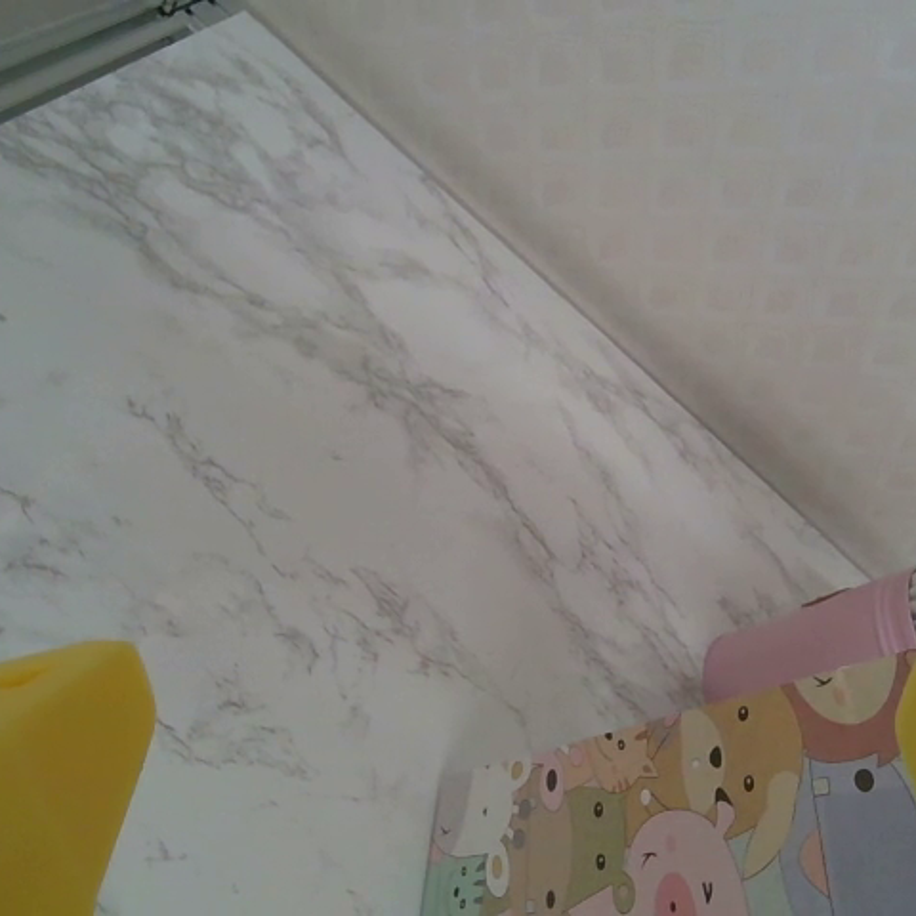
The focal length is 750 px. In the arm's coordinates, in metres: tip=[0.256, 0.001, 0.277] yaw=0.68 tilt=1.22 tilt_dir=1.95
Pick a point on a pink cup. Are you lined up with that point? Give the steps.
Pink cup: pixel (857, 624)
Going straight down, the gripper lands at: (75, 860)
Gap right in the picture ≈ 0.366 m
Gap up in the picture ≈ 0.145 m
Picture right, in the arm's axes = (cos(yaw), sin(yaw)) = (cos(0.68), sin(0.68)) = (0.778, 0.629)
Picture up, in the arm's axes = (-sin(yaw), cos(yaw)) = (-0.629, 0.778)
Move = gap right × picture right + gap up × picture up = 0.366 × (0.778, 0.629) + 0.145 × (-0.629, 0.778) = (0.194, 0.343) m
New position = tip + move = (0.256, 0.001) + (0.194, 0.343) = (0.450, 0.344) m
Distance to move = √(0.194² + 0.343²) = 0.394 m
Lined up (within 0.02 m)? 0.394 ≥ 0.02, so no
